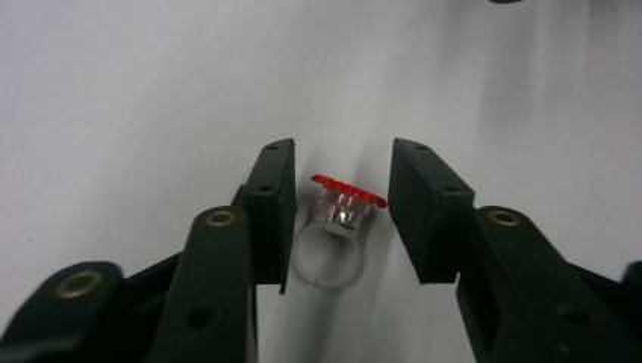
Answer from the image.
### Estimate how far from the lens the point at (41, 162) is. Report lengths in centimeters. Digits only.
11.2

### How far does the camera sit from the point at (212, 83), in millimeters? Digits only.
126

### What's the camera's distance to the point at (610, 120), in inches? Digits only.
5.2

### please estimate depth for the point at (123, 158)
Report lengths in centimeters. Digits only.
11.4

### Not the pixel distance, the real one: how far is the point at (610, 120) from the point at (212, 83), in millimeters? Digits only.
160

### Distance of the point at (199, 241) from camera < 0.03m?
No.

